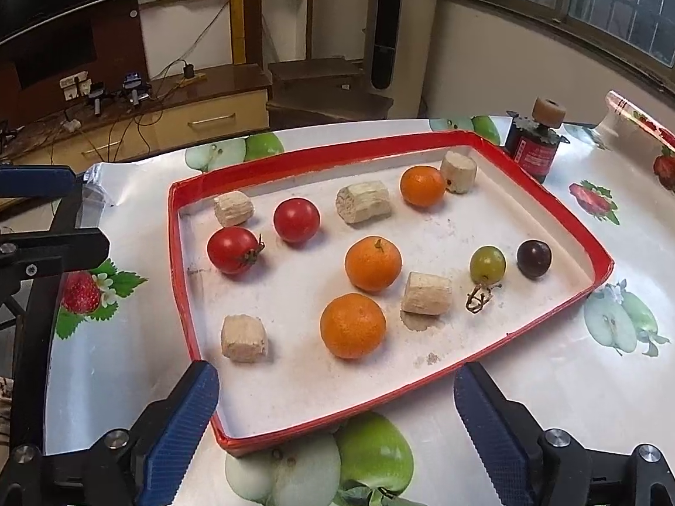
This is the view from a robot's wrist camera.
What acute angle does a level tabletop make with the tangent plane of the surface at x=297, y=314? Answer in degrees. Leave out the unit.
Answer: 2
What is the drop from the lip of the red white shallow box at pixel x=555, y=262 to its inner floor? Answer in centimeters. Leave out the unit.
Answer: 3
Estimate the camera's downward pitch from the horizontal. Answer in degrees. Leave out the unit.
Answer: 47
